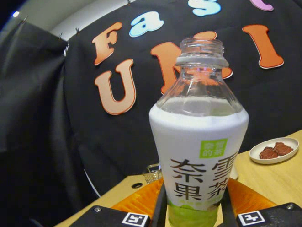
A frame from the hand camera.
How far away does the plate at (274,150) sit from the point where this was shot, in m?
0.368
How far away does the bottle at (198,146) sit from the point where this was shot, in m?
0.067
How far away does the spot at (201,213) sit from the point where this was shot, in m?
0.093
